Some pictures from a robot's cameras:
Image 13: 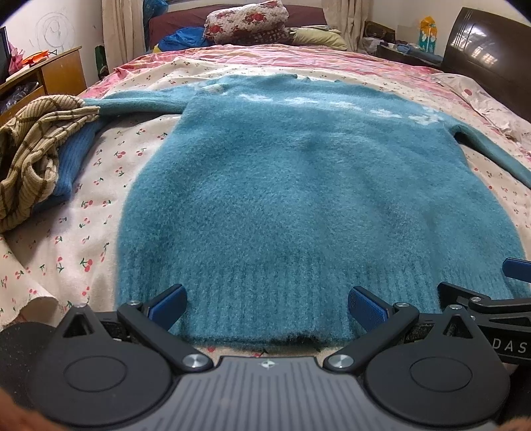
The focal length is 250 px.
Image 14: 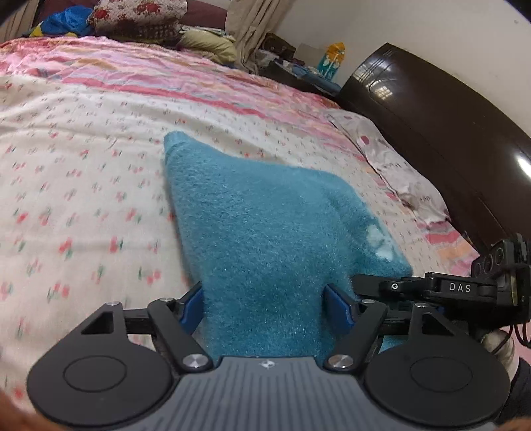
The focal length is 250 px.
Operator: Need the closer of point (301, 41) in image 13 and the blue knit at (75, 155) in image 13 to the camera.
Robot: the blue knit at (75, 155) in image 13
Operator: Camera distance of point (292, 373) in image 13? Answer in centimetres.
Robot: 5.6 centimeters
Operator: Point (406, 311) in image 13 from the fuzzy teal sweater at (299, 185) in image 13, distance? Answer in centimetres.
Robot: 14.8 centimeters
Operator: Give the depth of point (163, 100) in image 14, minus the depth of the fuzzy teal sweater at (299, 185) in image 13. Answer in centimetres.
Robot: 20.2 centimeters
